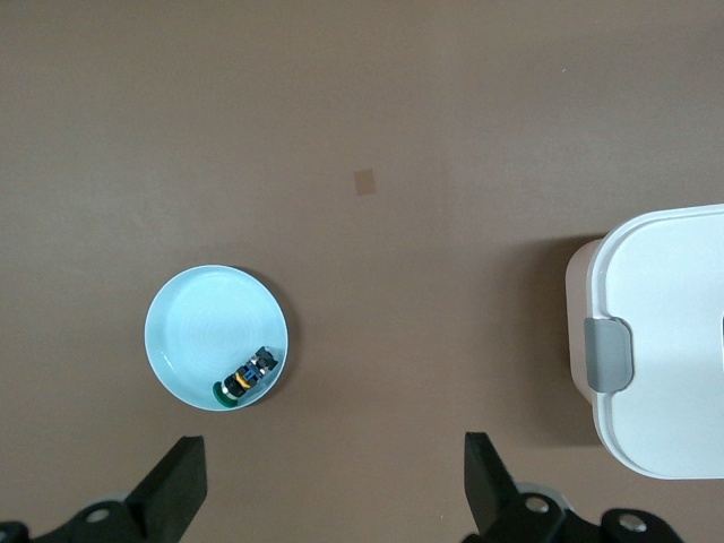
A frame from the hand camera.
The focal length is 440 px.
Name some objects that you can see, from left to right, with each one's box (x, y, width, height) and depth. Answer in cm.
- light blue plate: [145, 265, 143, 146]; 55.9 cm
- white plastic storage box: [566, 205, 158, 274]; 37.4 cm

